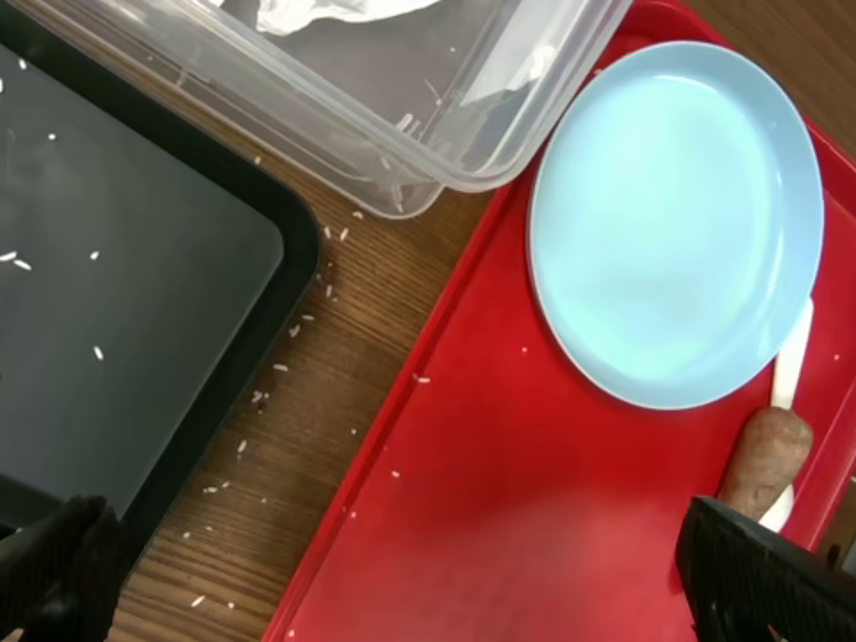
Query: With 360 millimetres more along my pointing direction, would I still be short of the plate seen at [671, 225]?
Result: no
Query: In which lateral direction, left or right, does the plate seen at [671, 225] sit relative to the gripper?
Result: From what I can see, right.
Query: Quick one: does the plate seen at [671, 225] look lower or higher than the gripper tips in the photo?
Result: In the photo, the plate seen at [671, 225] appears higher than the gripper tips.
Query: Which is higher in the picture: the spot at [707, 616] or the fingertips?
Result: The fingertips are higher in the picture.
